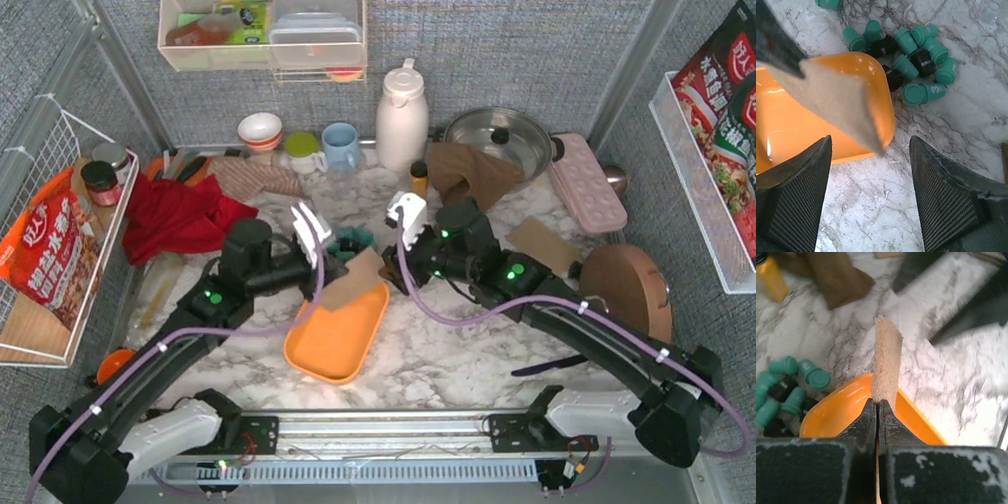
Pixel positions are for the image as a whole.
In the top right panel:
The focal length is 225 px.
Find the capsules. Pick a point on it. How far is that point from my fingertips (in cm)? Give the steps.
Where the fingertips would meet: pixel (865, 143), depth ≈ 14.9 cm
Capsules: pixel (923, 63), depth ≈ 38.3 cm
Forward = object depth − fingertip depth = 38.3 − 14.9 = 23.4 cm
Right of the fingertips ≈ 9.1 cm
Down from the fingertips ≈ -11.0 cm
Straight-line distance = √(forward² + right² + down²) = √(23.4² + 9.1² + (-11.0)²) = 27.4 cm
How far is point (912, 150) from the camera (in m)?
0.14
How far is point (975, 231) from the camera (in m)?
0.06
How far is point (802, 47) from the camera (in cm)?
41.7
